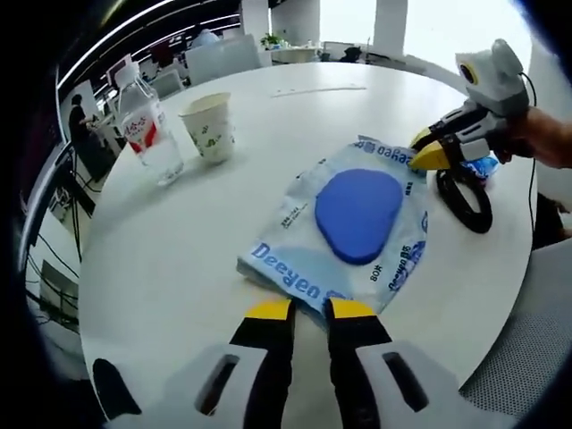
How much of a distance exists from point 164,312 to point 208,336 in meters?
0.05

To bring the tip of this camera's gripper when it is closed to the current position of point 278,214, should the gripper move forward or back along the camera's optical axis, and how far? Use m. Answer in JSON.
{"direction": "forward", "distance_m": 0.042}

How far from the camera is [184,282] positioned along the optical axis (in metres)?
0.13

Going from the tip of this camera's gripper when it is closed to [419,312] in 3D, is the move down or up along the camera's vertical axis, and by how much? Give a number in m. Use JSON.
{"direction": "down", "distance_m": 0.024}

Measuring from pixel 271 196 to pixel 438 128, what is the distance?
212 millimetres

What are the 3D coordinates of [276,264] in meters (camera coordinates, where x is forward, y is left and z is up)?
(0.138, 0.021, -0.034)

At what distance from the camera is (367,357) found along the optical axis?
54 mm

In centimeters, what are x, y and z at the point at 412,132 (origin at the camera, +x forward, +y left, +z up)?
(28.2, -20.0, 16.2)

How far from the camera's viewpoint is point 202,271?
14.1 centimetres

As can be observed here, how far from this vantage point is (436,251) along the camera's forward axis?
0.15 metres

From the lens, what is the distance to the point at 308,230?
15.8cm

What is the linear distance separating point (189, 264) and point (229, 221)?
0.186ft

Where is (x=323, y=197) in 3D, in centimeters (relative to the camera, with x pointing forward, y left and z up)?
(17.2, -1.7, 2.1)

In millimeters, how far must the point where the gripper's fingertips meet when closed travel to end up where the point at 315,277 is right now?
17

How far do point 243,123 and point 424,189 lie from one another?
30.1 cm

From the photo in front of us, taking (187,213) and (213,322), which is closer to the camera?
(213,322)

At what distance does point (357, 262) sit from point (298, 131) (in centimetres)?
21.3

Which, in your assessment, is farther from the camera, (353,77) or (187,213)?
(353,77)

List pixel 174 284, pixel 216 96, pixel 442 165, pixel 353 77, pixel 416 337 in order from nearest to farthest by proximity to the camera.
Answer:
pixel 416 337 → pixel 174 284 → pixel 442 165 → pixel 216 96 → pixel 353 77

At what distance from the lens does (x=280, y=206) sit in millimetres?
174

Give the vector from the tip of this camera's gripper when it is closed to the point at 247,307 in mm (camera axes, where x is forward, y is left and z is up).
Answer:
(1, 40, -15)

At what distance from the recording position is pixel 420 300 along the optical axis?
0.12 meters

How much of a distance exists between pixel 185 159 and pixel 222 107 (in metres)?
0.12

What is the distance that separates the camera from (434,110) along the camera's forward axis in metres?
0.40

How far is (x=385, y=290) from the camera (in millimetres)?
129

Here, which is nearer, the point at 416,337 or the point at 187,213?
the point at 416,337

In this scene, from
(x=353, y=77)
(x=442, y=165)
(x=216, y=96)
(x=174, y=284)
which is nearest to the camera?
(x=174, y=284)
